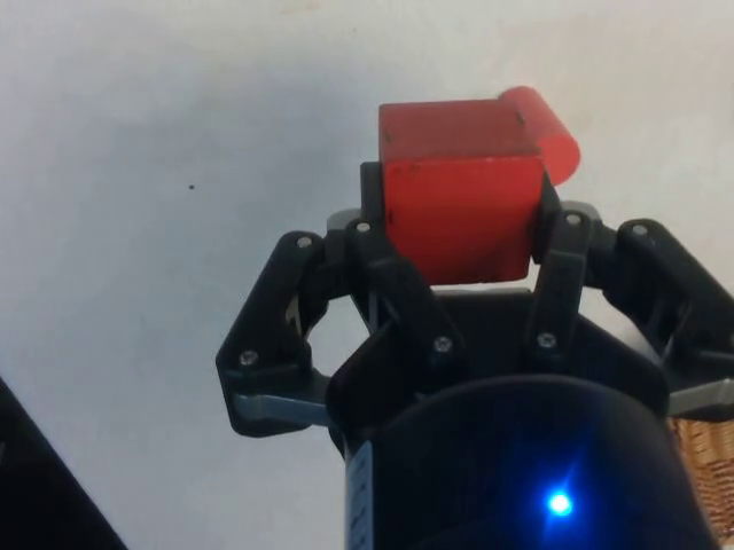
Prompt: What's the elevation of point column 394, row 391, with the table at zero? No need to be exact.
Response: around 26 centimeters

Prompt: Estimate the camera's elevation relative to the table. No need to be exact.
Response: around 36 centimeters

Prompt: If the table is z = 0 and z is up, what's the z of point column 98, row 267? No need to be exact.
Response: around 0 centimeters

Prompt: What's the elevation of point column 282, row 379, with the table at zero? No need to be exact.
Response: around 24 centimeters

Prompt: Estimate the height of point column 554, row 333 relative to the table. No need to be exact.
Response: around 25 centimeters

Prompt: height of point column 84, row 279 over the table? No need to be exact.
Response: around 0 centimeters

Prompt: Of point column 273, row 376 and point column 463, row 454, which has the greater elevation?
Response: point column 463, row 454

